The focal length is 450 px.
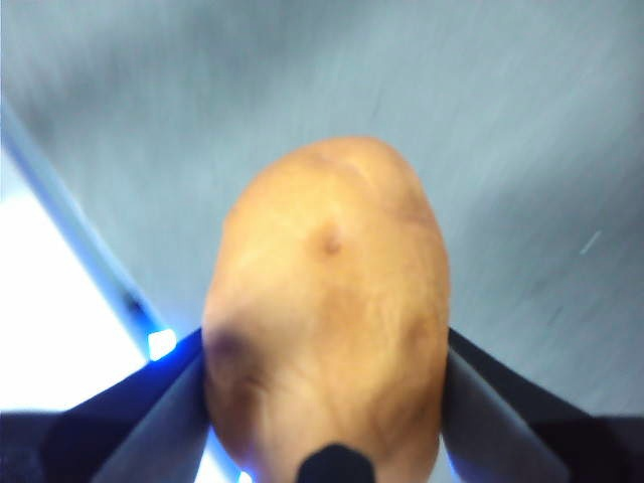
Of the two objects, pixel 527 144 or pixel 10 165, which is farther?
pixel 10 165

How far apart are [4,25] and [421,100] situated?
375 millimetres

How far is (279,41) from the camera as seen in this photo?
0.38 m

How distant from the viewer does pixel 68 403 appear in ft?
1.25

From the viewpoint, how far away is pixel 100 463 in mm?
66

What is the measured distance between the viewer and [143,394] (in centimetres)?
8.5

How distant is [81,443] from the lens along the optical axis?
2.40 inches

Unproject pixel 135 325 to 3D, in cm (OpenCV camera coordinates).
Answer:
(-16.1, 7.1, 37.7)

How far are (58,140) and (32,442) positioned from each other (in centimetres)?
40.5

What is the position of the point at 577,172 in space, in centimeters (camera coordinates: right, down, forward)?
(18.7, -5.1, 34.6)

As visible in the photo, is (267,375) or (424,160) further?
(424,160)

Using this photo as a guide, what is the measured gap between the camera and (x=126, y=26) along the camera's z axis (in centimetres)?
39.1

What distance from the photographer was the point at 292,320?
8.6cm

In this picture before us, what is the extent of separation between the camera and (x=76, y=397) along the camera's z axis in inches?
14.97

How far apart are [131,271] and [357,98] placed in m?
0.23

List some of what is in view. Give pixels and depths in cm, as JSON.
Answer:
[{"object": "potato", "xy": [328, 312], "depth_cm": 8.6}]

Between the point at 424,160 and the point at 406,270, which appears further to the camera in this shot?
the point at 424,160

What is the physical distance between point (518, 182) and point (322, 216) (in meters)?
0.30
